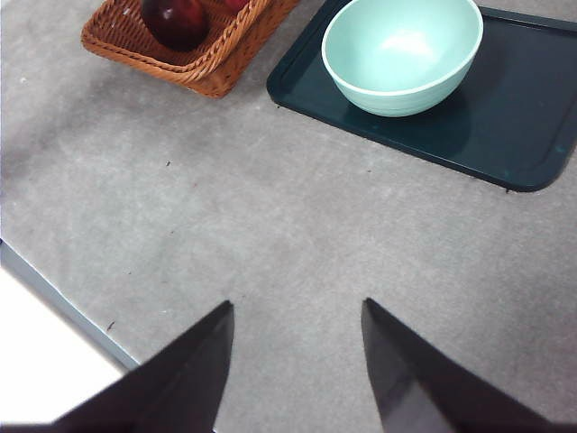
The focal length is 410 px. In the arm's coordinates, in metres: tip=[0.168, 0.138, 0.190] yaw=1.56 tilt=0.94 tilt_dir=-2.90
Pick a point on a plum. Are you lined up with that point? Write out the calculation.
Plum: at (175, 19)
Going straight down, the gripper lands at: (378, 388)
Offset right in the image ≈ -0.162 m
Offset up in the image ≈ 0.343 m
Image right, in the arm's axes = (cos(yaw), sin(yaw)) = (cos(1.56), sin(1.56)) = (0.011, 1.000)
Image up, in the arm's axes = (-sin(yaw), cos(yaw)) = (-1.000, 0.011)
Move = offset right × image right + offset up × image up = -0.162 × (0.011, 1.000) + 0.343 × (-1.000, 0.011) = (-0.345, -0.158) m
New position = tip + move = (0.168, 0.138) + (-0.345, -0.158) = (-0.177, -0.020) m
Distance to move = √((-0.345)² + (-0.158)²) = 0.379 m
Lined up (within 0.02 m)? 0.379 ≥ 0.02, so no
